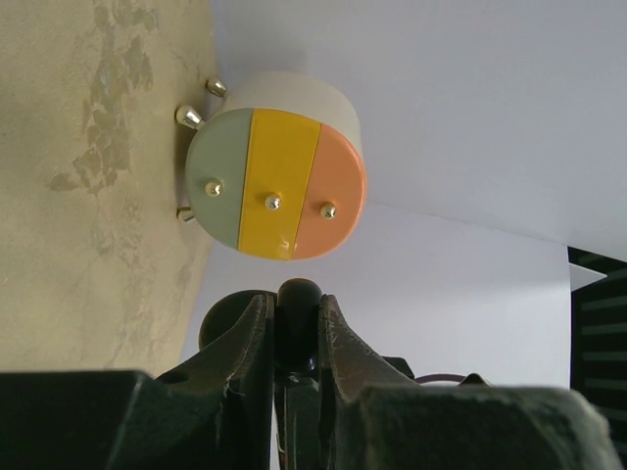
Of the two, the surface at (229, 290) and the surface at (374, 40), the farther is the surface at (229, 290).
Of the surface at (118, 52) and the surface at (325, 192), the one nearer the lens is the surface at (118, 52).
The surface at (251, 355) is at a depth of 8.6 cm.
The depth of the surface at (498, 400) is 3.2 cm.
The distance between the lens and the surface at (370, 125) is 70.7 cm.
The surface at (251, 355) lies at a distance from the surface at (374, 40) of about 54.8 cm.
